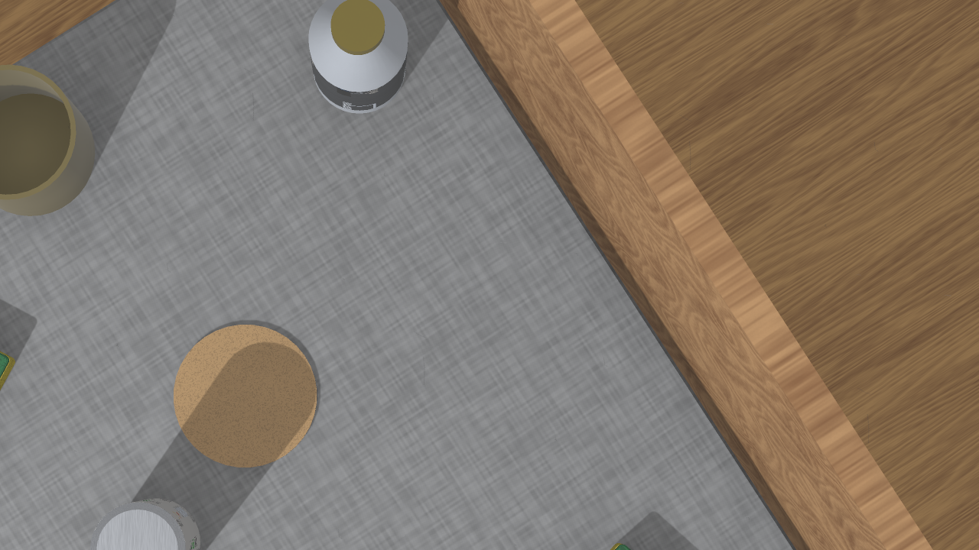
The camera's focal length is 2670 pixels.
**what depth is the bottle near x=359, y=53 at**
Estimated at 5 ft.

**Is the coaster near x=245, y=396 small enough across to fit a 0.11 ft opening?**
No.

